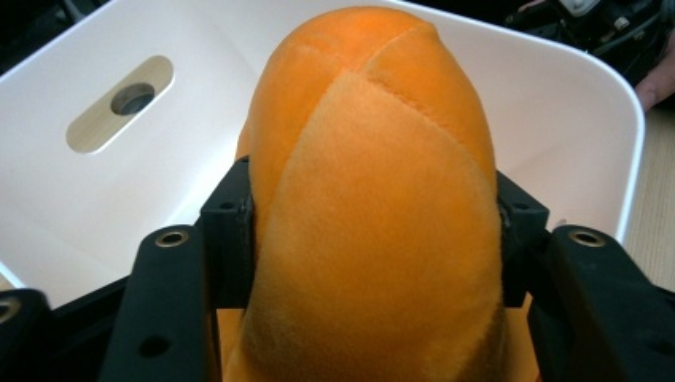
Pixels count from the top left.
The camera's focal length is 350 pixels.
How far back from the lens is the plush toy seen at (374,198), in cm?
=> 6.9
what's the real distance the plush toy seen at (374,198) to the white plastic bin seen at (96,191)
In cm, please.
=> 22.5
Which one is closer to the lens, point (16,116) or the white plastic bin seen at (96,191), in this image?
=> point (16,116)
I'm trying to figure out if point (357,341) or point (639,234) is closer to the camera. Which?
=> point (357,341)
Find the real distance, not the image one, between point (639,234) and point (16,116). In cm, please.
=> 39.2
What depth would a depth sensor at the camera report for point (460,188), in cm?
=> 7.2
how about point (371,290), is it farther than 10 cm from the camera
=> no
